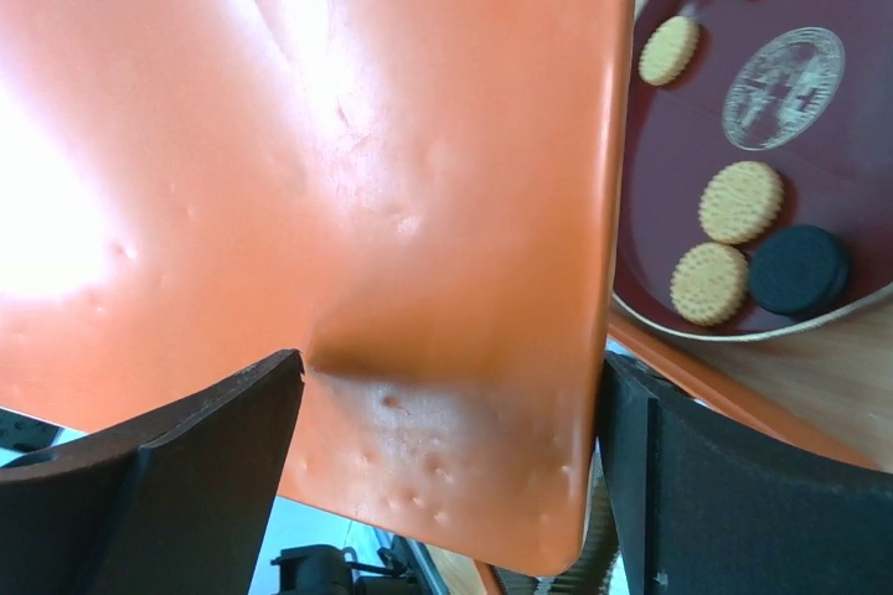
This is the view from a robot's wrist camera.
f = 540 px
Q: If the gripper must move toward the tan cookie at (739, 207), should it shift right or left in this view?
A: right
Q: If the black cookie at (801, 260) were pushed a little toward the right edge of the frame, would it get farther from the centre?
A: yes
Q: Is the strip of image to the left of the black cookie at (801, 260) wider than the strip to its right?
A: yes
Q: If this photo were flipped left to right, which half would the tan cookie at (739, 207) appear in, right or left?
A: left
